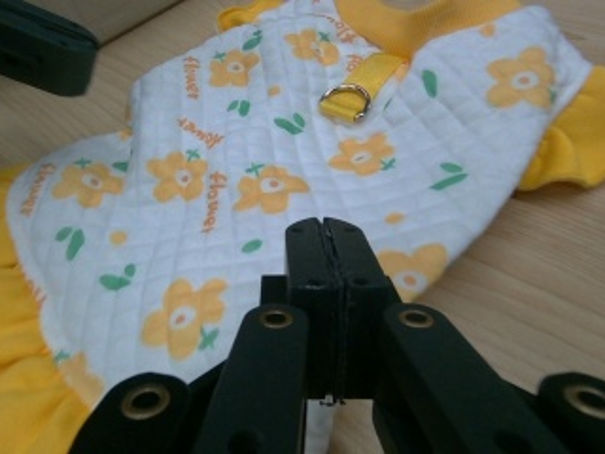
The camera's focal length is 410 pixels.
Camera distance of pixel (267, 84)? Approximately 20.7 cm.
Find the distance between pixel (471, 70) and the camera. Approximately 17.7 cm.
closer to camera: pixel (263, 288) or pixel (471, 218)? Pixel (263, 288).
Give the depth of pixel (23, 296) relative to the camera. Approximately 15.3 cm.
Distance of pixel (244, 275) from the lens? Approximately 13.9 cm.
Estimate depth: pixel (135, 356). Approximately 12.6 cm.
What's the straight distance from pixel (267, 84) over to pixel (135, 356)? Approximately 14.3 cm.
What is the Euclidean distance between pixel (244, 275) and pixel (23, 296)? Approximately 9.0 cm.
